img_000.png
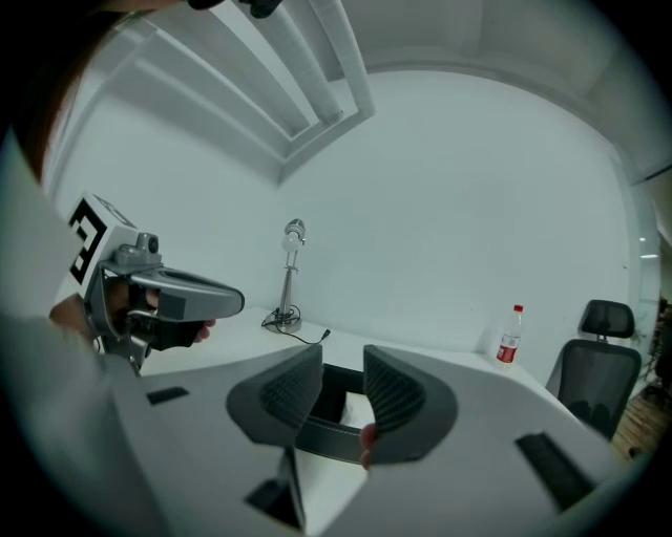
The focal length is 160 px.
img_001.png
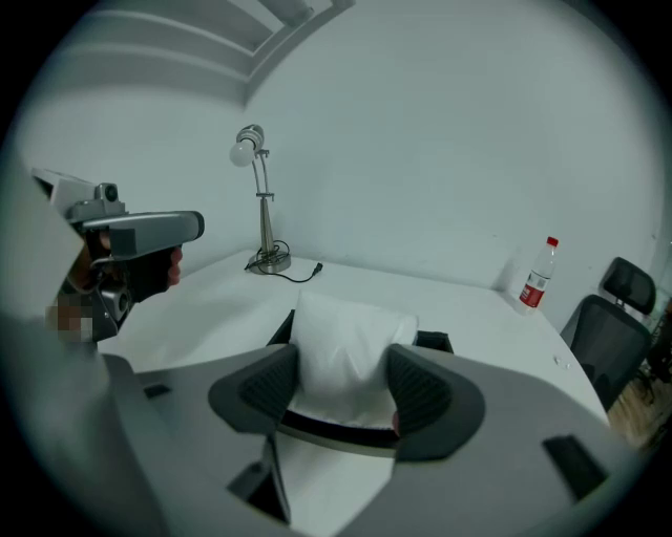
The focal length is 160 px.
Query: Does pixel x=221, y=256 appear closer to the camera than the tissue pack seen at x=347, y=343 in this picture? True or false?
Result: False
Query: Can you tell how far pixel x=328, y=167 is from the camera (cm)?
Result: 47.7 cm
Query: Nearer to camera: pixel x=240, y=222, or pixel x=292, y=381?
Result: Pixel x=292, y=381
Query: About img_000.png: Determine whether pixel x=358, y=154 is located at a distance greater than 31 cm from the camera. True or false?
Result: True
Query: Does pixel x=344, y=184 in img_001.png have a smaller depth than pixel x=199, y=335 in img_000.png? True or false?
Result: False
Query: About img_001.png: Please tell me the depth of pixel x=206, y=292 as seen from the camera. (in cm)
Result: 38.2 cm
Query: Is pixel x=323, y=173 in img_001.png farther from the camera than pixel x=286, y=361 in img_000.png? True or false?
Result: True
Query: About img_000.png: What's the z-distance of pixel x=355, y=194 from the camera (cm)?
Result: 67.0 cm
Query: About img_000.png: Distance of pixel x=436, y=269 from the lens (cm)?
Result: 54.6 cm
